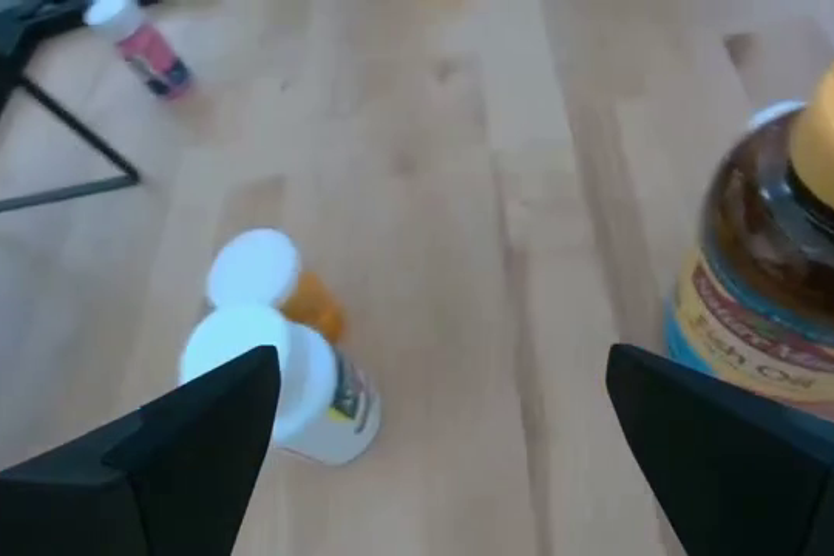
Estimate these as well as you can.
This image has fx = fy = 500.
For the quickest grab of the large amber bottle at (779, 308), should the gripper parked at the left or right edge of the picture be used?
Right.
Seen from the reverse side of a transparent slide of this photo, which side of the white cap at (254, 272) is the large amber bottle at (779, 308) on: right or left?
Left.
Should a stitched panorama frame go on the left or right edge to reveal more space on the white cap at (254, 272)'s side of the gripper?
Left.
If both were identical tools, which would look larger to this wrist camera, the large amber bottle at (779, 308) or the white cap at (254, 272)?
The large amber bottle.
